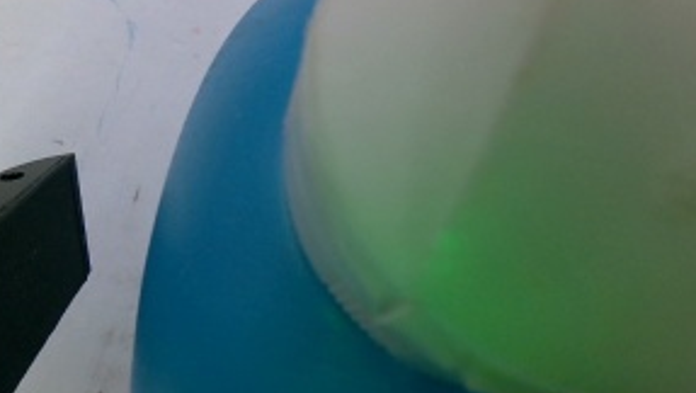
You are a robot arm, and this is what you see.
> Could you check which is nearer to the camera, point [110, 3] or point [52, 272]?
Looks like point [52, 272].
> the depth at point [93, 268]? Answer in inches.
That's 7.6 in.
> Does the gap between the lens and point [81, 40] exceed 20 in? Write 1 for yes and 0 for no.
0
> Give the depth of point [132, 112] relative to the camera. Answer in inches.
I'd estimate 8.3 in.
